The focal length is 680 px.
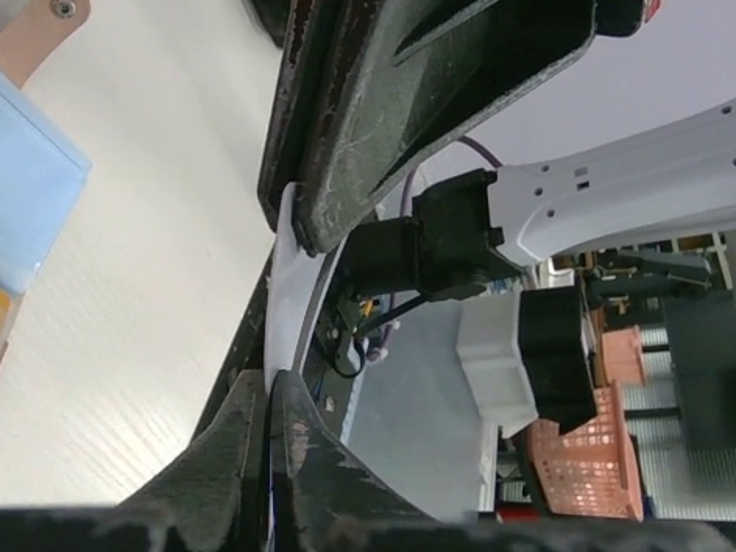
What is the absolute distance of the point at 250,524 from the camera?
0.065 m

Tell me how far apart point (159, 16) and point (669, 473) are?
4.167 meters

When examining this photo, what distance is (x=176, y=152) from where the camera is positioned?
15.45 inches

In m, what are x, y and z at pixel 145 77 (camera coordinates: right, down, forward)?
(-0.128, -0.114, 0.374)

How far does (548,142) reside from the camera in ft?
2.759

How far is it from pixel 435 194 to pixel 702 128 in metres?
0.181

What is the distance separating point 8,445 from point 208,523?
9.12 inches

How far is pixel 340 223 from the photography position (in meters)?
0.130

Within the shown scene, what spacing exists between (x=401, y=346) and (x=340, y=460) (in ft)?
2.050

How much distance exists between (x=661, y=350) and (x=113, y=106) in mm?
4204

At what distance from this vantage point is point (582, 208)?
0.466m

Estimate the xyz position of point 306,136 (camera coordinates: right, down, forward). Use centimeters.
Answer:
(-1.1, -2.5, 12.1)

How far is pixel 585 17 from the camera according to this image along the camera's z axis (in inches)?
5.85

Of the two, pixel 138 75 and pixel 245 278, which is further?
pixel 245 278

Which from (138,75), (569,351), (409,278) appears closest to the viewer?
(138,75)

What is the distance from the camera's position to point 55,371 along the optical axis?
0.280m

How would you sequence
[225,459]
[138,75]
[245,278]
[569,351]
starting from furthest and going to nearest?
[569,351] → [245,278] → [138,75] → [225,459]

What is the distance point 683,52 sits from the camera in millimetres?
734

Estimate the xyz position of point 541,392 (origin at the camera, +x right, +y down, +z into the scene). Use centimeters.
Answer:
(22.0, 15.1, 90.1)

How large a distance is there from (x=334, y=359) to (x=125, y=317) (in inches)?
9.14

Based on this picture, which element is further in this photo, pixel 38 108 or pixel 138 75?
pixel 138 75

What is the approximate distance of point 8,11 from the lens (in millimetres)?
286

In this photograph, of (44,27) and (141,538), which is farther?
(44,27)
